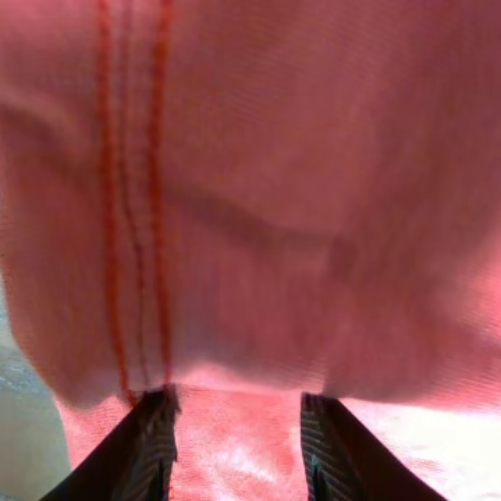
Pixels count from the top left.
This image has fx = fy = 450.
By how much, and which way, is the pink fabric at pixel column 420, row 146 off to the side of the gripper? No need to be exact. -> Right 3 cm.
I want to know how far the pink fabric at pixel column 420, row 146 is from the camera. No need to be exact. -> 7 cm.
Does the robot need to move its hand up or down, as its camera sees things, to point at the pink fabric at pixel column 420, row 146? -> Up.
